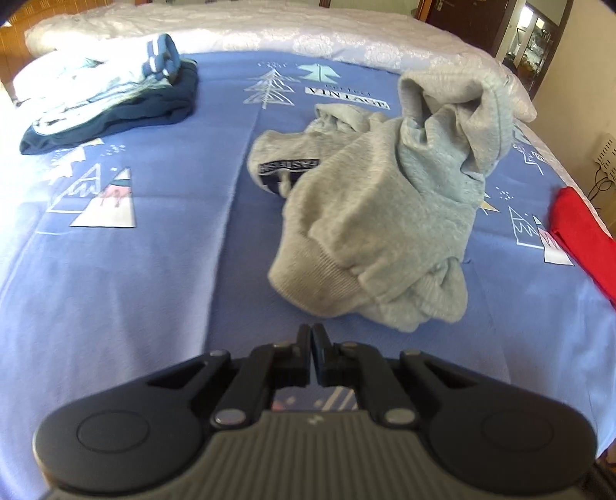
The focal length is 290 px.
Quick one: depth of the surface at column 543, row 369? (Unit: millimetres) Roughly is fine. ~219 mm
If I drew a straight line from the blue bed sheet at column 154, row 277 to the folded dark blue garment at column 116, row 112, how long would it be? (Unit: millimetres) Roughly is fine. ~297 mm
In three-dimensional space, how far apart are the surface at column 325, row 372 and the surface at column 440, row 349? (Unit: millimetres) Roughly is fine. ~162 mm
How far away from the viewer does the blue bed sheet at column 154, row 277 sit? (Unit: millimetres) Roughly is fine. ~217 mm
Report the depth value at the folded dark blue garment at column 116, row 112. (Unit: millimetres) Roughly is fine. ~303 mm
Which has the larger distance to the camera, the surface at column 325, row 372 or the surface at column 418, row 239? The surface at column 418, row 239
